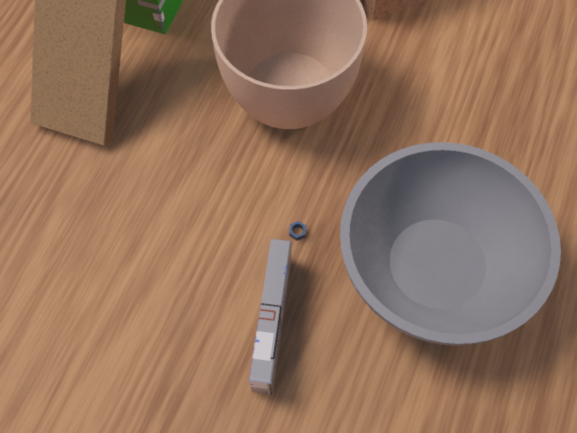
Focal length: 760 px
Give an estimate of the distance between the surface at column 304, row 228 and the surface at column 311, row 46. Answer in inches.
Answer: 5
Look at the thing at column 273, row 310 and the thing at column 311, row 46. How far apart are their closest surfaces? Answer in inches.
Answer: 3
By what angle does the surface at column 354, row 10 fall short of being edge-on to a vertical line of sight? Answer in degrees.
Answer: 2
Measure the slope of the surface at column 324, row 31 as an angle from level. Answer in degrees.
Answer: 73
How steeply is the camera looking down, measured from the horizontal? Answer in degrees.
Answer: 65
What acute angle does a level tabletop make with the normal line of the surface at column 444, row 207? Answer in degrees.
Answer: 50
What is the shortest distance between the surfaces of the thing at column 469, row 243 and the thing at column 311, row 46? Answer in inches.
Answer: 2
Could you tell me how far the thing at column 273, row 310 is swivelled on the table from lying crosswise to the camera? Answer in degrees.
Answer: 82
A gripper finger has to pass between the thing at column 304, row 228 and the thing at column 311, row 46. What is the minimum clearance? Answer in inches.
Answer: 2
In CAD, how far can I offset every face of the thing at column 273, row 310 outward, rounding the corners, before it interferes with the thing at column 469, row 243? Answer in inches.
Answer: 1
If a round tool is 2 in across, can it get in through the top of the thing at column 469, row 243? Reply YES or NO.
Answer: YES
